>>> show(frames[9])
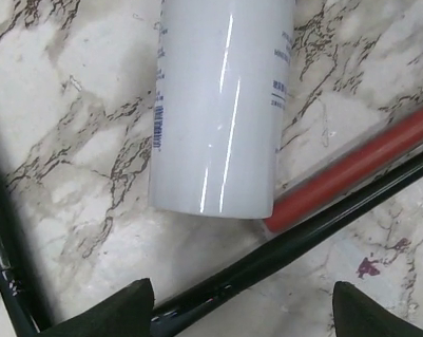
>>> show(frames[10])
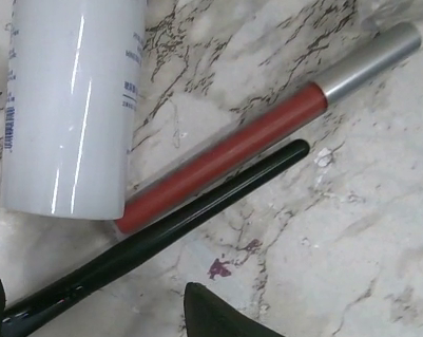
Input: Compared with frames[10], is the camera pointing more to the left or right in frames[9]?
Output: left
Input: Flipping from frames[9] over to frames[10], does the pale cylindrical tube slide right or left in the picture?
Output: left
